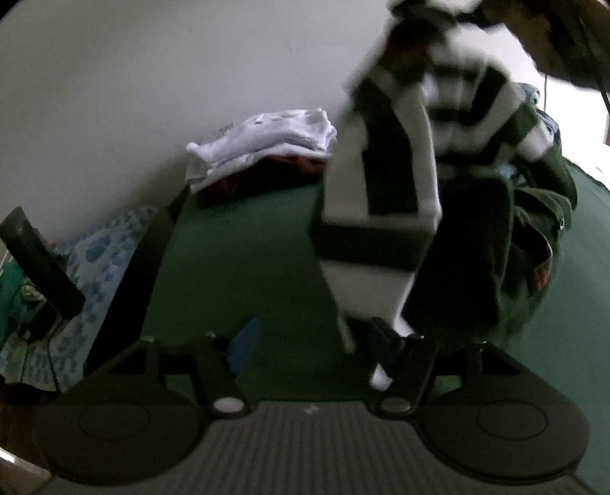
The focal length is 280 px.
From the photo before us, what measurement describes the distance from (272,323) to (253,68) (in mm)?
511

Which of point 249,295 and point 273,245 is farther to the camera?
point 273,245

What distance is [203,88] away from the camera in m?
0.491

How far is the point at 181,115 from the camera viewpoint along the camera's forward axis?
1.693ft

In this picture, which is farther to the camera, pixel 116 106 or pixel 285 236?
pixel 116 106

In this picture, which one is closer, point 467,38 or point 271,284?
point 271,284

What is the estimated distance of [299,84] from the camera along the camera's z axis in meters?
0.532

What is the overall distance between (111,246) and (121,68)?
38.5 centimetres

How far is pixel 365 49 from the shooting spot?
50.0 cm

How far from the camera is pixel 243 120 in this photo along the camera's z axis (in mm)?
468

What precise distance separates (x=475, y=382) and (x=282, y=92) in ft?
2.028

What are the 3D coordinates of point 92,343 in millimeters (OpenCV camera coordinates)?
(-315, 127, 297)

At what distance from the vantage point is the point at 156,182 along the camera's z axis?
0.595 meters

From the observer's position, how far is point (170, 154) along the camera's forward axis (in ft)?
1.853

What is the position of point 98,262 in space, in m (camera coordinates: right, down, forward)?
(-0.411, 0.017, 0.428)

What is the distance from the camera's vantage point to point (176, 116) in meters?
0.514

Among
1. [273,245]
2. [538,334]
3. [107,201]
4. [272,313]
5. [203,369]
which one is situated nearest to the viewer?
[203,369]

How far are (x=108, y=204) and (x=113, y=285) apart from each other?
341 millimetres

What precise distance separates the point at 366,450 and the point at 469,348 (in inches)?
2.32

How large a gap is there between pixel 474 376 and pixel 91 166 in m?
0.786

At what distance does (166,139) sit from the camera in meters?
0.540

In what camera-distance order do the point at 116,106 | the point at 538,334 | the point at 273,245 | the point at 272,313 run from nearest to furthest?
the point at 538,334 < the point at 272,313 < the point at 273,245 < the point at 116,106

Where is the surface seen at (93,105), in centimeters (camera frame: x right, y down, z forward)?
(-49.8, -33.4, 42.7)
